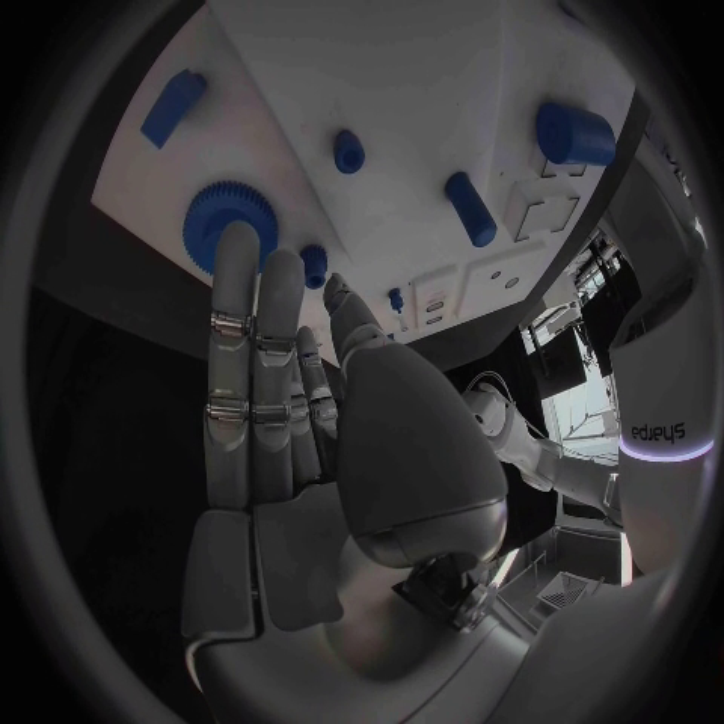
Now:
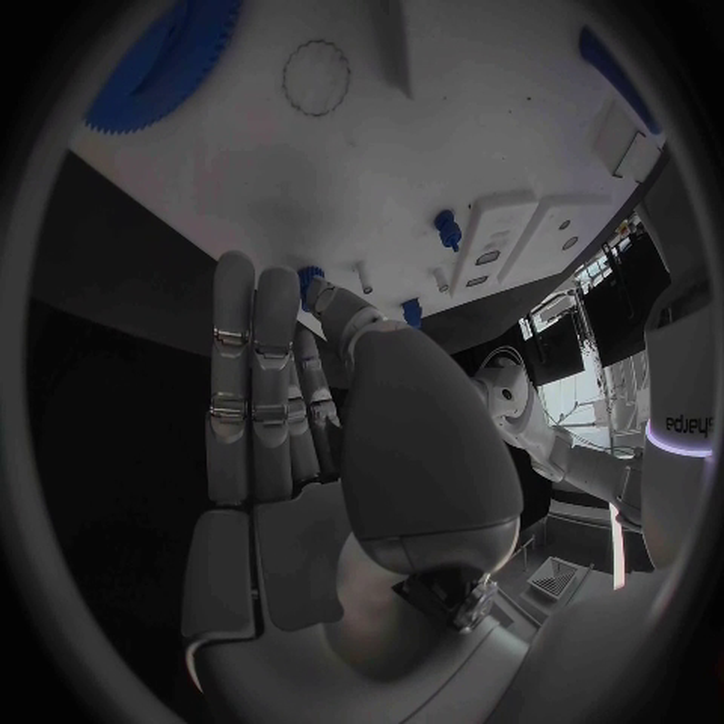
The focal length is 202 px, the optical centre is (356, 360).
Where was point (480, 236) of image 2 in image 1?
[421, 298]
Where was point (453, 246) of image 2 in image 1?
[398, 310]
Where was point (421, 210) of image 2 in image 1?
[377, 292]
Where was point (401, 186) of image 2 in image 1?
[361, 285]
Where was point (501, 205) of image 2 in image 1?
[429, 280]
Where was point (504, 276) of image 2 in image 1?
[458, 314]
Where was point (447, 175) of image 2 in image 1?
[387, 275]
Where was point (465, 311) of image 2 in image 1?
[439, 338]
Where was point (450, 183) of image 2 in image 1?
[390, 277]
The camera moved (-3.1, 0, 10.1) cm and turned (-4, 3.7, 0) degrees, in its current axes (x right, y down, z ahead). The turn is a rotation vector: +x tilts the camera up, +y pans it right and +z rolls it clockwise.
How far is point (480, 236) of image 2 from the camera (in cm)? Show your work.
Match in image 1: (421, 298)
Lens distortion: too large to triangulate
Depth by eye ≈ 12.3 cm
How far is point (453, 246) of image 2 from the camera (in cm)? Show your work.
Match in image 1: (398, 310)
Lens distortion: too large to triangulate
Depth by eye ≈ 11.3 cm
